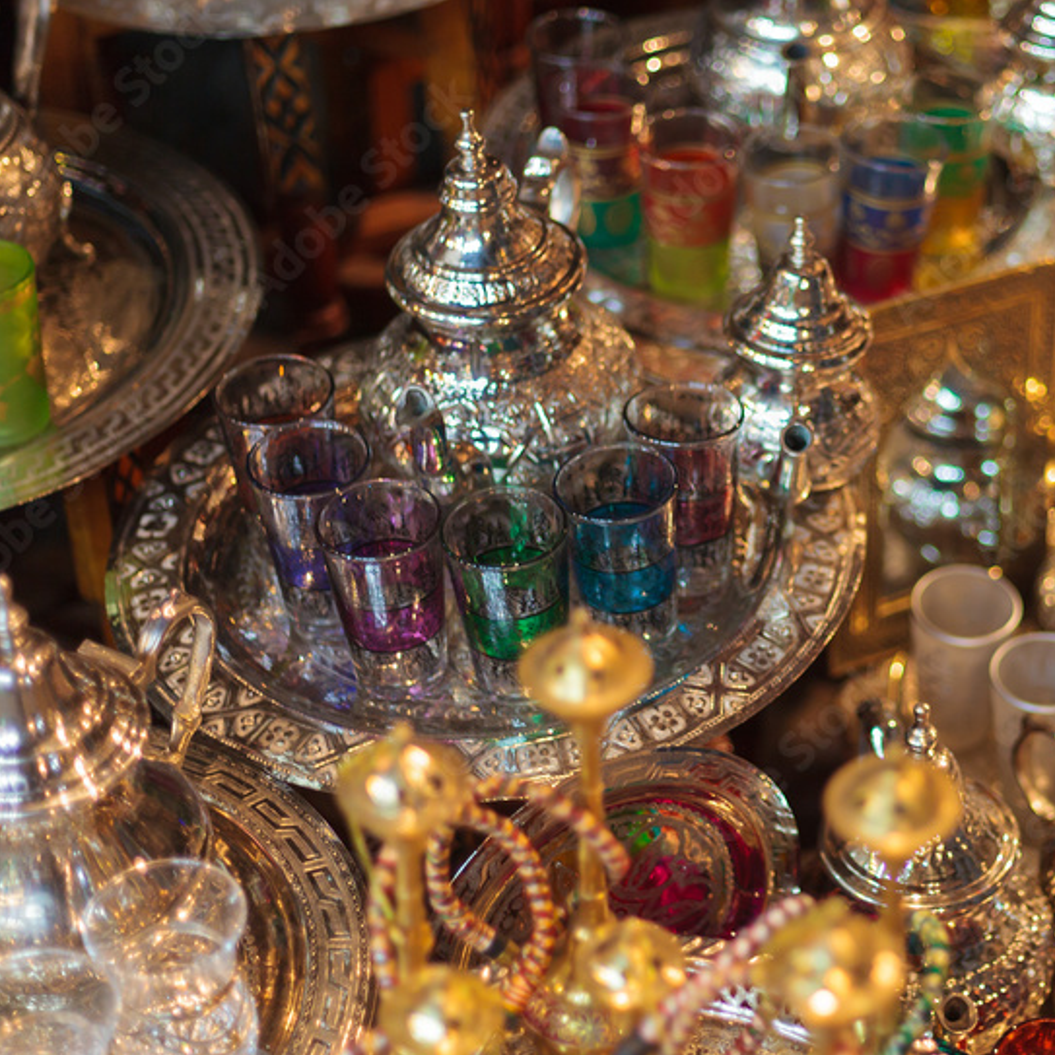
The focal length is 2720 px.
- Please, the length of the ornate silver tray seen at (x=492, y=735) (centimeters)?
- I'd say 30.9 centimeters.
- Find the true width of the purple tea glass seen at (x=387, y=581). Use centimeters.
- I'd say 4.9 centimeters.
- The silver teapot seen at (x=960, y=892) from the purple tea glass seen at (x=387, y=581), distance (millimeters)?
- roughly 283 millimeters
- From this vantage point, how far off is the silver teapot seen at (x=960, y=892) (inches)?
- Its depth is about 46.9 inches.
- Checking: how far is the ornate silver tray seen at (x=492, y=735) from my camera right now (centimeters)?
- It's roughly 115.6 centimeters from the lens.
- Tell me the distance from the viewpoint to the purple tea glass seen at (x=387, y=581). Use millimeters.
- Approximately 1134 millimeters.
